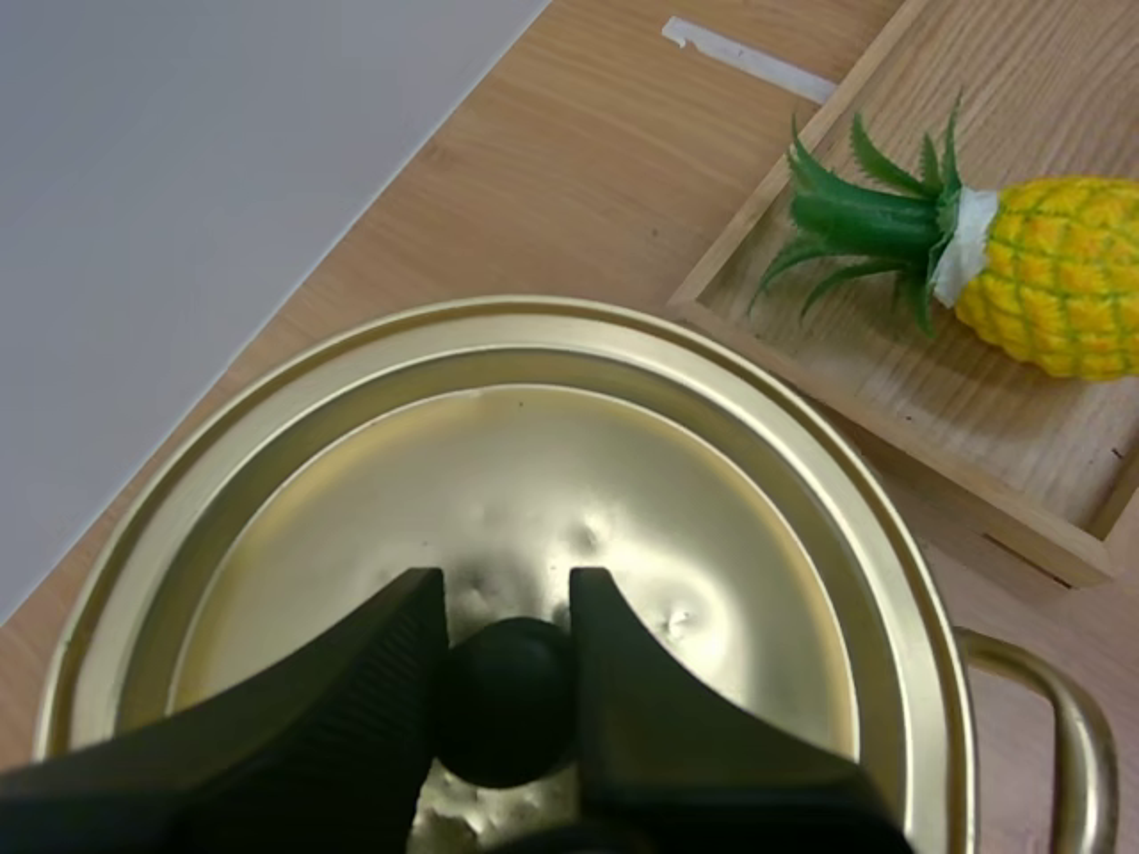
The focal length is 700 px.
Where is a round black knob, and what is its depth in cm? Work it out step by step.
Location: (508, 701)
Opposite edges: (504, 620), (504, 787)
Span in pixels = 787 - 620 = 167 px
True span ≈ 2.6 cm
Distance from the camera = focal length · true span / span in pixels = 700 · 2.6 / 167 = 10.9 cm
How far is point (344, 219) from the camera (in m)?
0.309
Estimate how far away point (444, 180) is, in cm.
31.0
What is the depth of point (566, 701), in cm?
11.3
